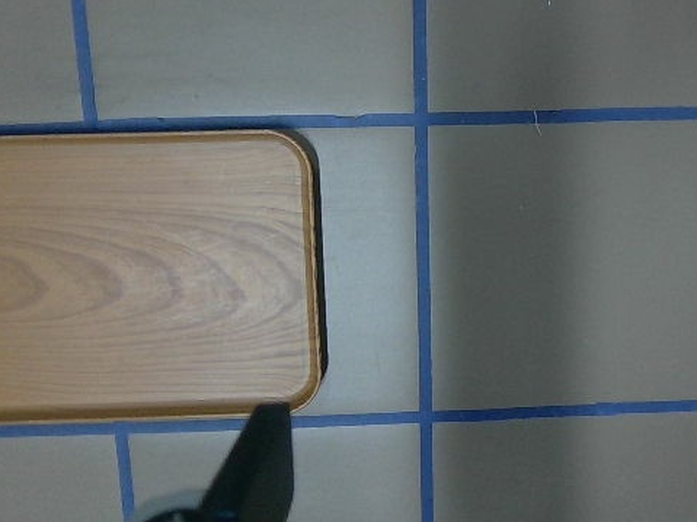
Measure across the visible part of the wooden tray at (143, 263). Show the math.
Real size ≈ 22.5 cm
Edges: (140, 133), (147, 415)
Size in the image = sqrt((147 - 140)^2 + (415 - 133)^2) = 282 px
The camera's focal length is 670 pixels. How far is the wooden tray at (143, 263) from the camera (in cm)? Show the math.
Distance from the camera = focal length * real size / size in the image = 670 * 22.5 / 282 = 53.5 cm
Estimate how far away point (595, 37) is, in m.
0.504
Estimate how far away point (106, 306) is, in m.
0.517
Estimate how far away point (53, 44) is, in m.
0.487
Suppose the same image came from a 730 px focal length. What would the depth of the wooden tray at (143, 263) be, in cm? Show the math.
Distance from the camera = focal length * real size / size in the image = 730 * 22.5 / 282 = 58.2 cm
